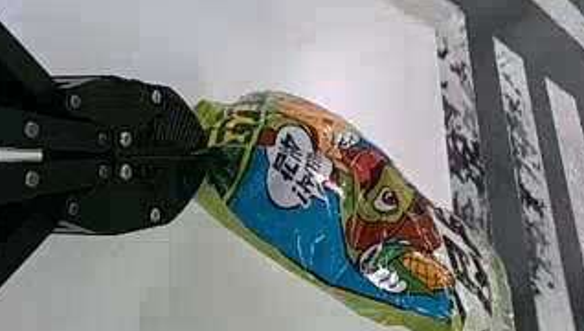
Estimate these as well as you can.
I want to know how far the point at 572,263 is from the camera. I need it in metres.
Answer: 2.31
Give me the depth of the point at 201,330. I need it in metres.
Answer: 0.30
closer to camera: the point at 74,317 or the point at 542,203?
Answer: point at 74,317
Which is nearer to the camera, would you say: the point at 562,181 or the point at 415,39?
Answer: point at 415,39
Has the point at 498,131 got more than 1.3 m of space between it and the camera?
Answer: Yes.
